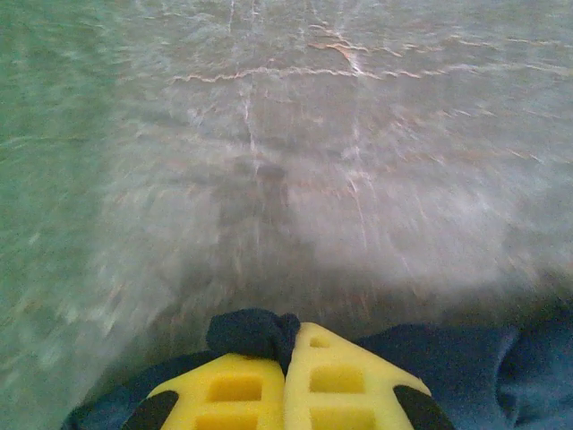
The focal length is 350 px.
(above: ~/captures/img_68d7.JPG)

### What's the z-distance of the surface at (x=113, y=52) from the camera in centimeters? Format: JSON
{"value_cm": 12.7}

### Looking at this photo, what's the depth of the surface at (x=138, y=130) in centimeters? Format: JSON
{"value_cm": 13.0}

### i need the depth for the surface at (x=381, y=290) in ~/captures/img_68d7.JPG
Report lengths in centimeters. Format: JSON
{"value_cm": 14.3}

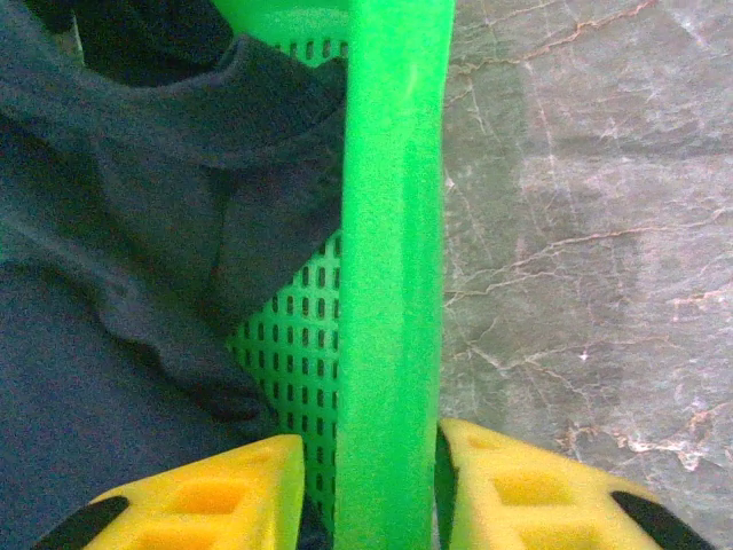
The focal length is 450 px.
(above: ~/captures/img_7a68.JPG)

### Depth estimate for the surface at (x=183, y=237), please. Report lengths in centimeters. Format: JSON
{"value_cm": 15.6}

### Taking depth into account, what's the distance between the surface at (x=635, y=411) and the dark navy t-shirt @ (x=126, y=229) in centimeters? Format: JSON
{"value_cm": 17.4}

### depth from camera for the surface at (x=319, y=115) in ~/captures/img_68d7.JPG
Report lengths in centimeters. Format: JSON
{"value_cm": 13.6}

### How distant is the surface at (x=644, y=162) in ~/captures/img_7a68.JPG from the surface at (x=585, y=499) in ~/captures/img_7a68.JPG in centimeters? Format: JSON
{"value_cm": 10.7}

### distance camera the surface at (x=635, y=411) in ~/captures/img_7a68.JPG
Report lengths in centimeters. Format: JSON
{"value_cm": 13.8}

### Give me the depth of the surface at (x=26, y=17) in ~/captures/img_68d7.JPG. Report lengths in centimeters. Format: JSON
{"value_cm": 12.4}

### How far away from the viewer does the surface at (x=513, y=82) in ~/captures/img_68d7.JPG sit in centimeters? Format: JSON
{"value_cm": 14.2}

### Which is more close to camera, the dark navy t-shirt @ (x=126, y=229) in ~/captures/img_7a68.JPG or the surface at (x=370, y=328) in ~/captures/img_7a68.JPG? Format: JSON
{"value": "surface at (x=370, y=328) in ~/captures/img_7a68.JPG"}

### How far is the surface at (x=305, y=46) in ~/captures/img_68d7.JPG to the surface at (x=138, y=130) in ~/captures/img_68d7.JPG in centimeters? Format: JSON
{"value_cm": 7.1}

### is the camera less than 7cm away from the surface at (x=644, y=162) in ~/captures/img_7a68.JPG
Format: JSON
{"value": false}

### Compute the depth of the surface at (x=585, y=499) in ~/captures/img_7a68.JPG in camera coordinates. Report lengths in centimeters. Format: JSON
{"value_cm": 6.1}

